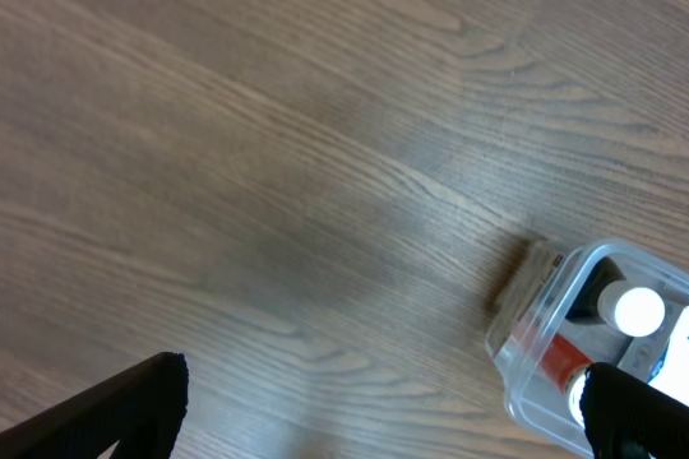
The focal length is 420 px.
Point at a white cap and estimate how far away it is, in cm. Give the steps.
Location: (629, 304)
Edges: (620, 331), (641, 287)
Size in the image = √((641 - 620)² + (331 - 287)²) = 49 px
Physical size ≈ 2.8 cm
Depth = focal length · physical size / size in the image = 420 · 2.8 / 49 = 24.0 cm
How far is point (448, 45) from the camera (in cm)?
32.8
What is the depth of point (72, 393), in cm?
34.4
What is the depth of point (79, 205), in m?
0.328
